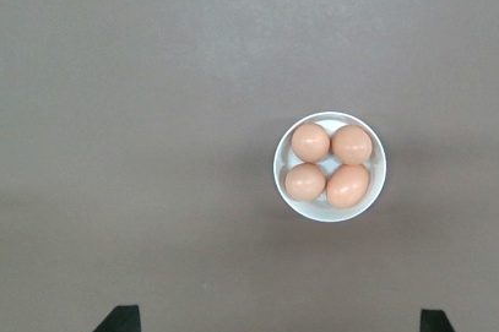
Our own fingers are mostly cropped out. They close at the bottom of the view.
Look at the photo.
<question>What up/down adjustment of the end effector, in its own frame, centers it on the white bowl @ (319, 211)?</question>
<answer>down 51mm</answer>
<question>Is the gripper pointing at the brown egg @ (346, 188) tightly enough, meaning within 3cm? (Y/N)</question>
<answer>N</answer>
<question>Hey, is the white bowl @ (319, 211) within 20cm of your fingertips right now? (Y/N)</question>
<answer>N</answer>
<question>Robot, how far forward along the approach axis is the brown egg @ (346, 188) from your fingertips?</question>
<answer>331mm</answer>
